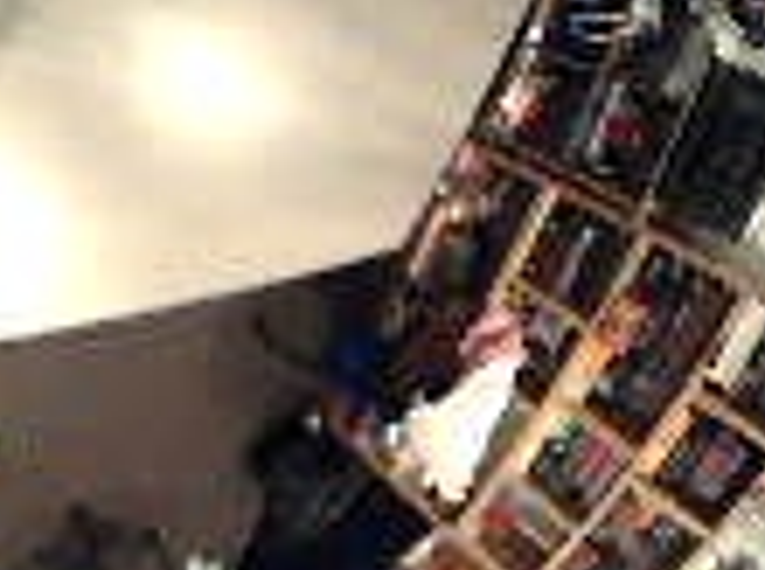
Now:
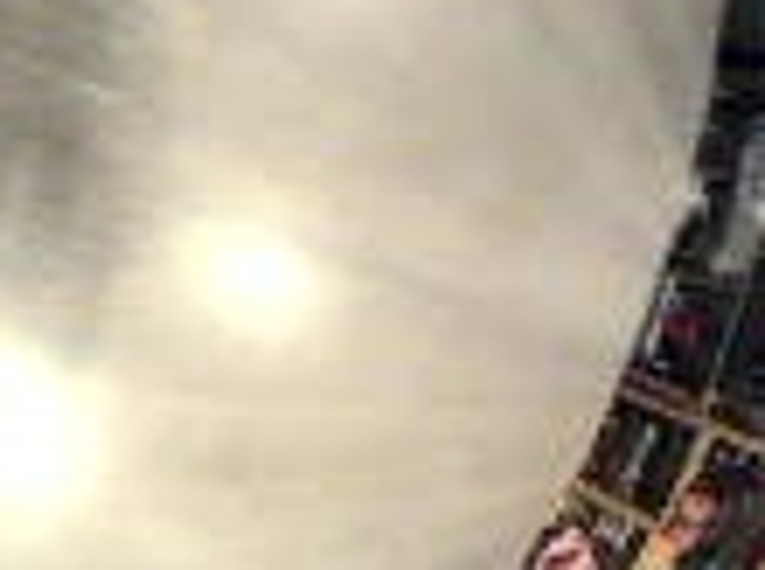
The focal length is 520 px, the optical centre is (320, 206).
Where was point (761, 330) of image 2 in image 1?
[704, 144]
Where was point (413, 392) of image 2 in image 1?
out of view
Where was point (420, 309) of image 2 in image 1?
out of view
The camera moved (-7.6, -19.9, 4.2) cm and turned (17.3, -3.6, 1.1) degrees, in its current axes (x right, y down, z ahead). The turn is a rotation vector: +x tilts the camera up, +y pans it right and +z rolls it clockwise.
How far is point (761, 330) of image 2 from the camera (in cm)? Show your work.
Match in image 1: (704, 144)
Lens distortion: too large to triangulate
Depth: about 132.2 cm
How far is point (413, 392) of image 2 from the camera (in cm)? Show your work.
Match in image 1: out of view, so can't triangulate
Depth: about 23.7 cm
